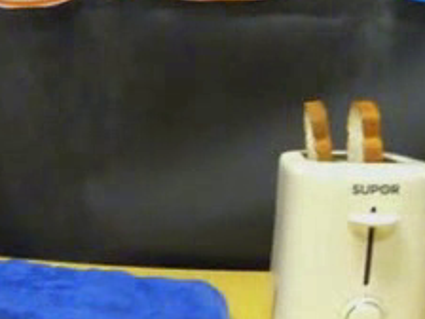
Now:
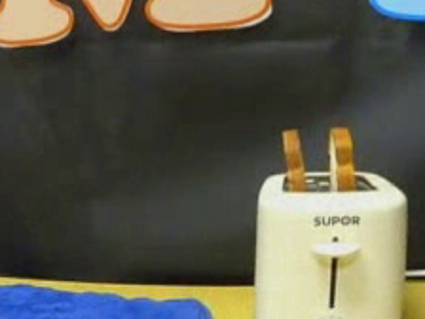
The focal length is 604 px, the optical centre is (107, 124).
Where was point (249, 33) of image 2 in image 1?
[263, 5]
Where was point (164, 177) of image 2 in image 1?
[164, 153]
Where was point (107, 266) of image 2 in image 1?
[98, 247]
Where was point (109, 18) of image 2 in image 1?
out of view
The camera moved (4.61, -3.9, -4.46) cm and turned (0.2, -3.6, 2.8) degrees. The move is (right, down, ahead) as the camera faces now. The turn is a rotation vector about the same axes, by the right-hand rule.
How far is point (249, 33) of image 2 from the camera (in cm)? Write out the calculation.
In image 1: (263, 5)
Lens distortion: too large to triangulate
Estimated depth ≈ 72.4 cm
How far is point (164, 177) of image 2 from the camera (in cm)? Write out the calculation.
In image 1: (164, 153)
Lens distortion: too large to triangulate
Estimated depth ≈ 78.4 cm
